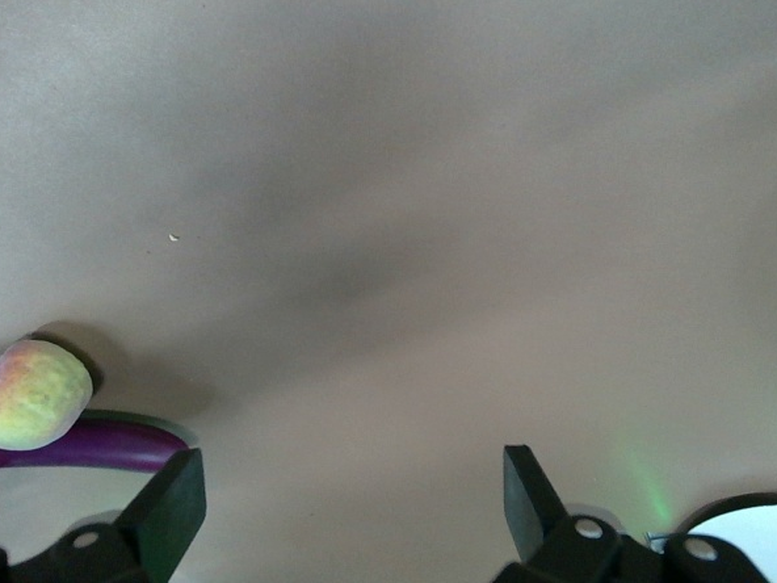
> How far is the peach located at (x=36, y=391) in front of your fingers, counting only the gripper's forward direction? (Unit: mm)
179 millimetres.
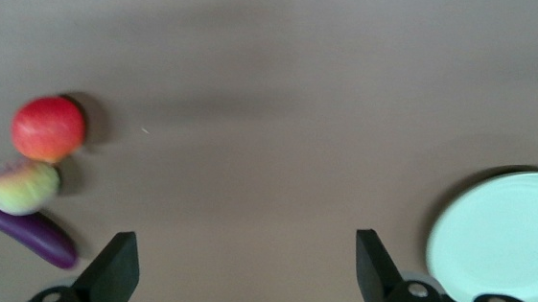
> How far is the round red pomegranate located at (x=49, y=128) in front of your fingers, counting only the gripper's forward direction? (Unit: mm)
266 millimetres.
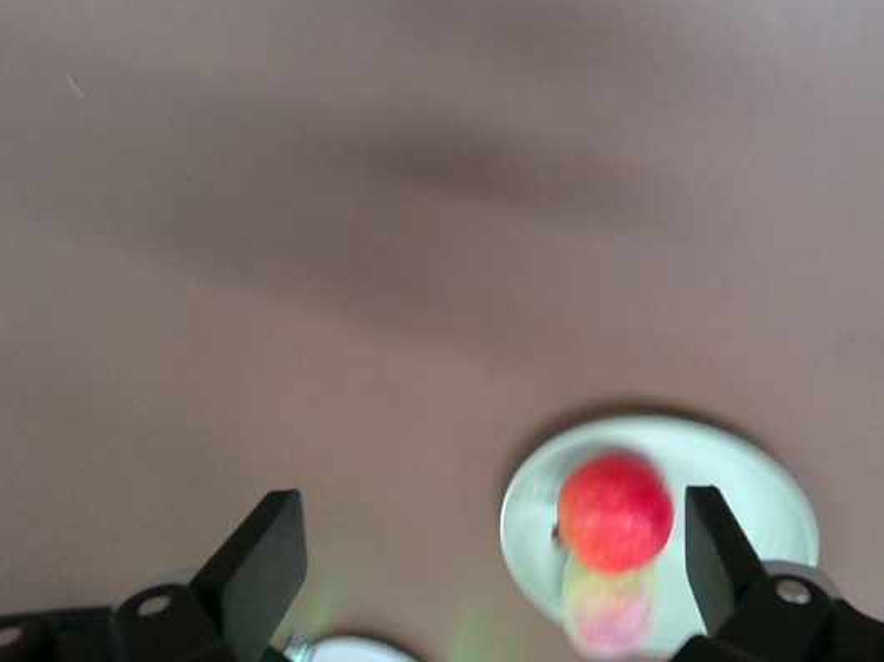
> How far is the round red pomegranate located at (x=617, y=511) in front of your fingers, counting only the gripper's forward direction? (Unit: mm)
246 millimetres.
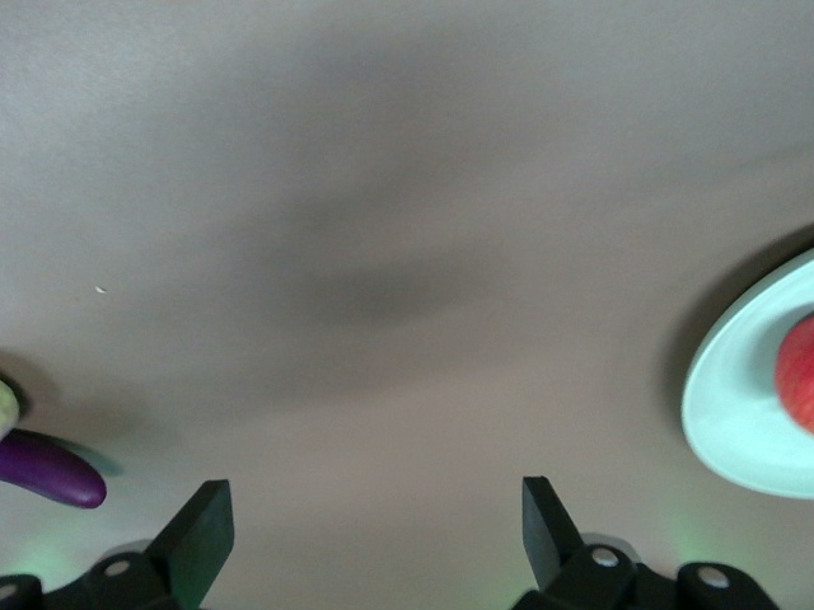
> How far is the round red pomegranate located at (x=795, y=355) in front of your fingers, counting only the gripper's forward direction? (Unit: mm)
107 millimetres.
